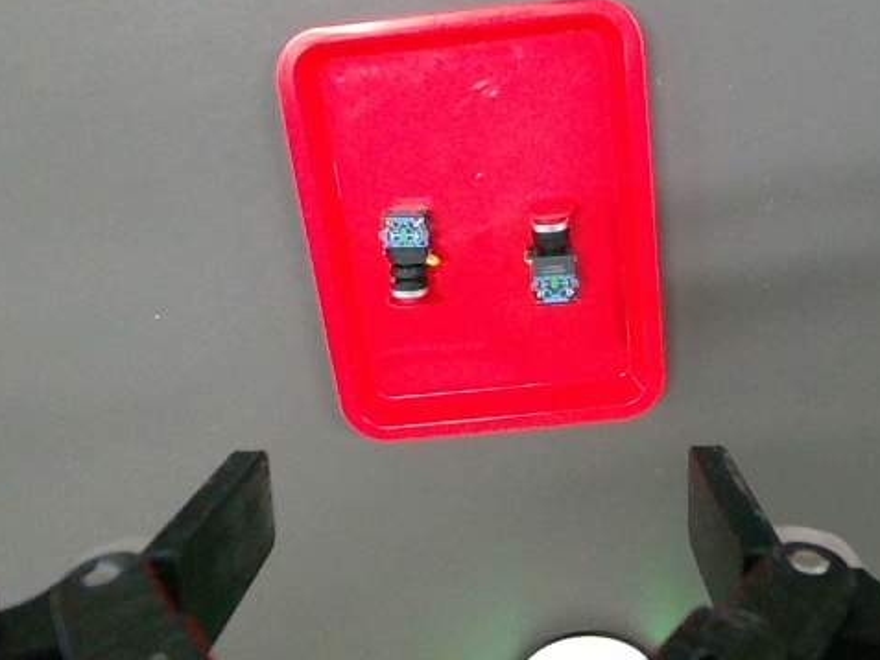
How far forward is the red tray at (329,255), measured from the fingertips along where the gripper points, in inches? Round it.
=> 16 in.
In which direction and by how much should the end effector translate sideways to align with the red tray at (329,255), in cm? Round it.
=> 15 cm to the left.
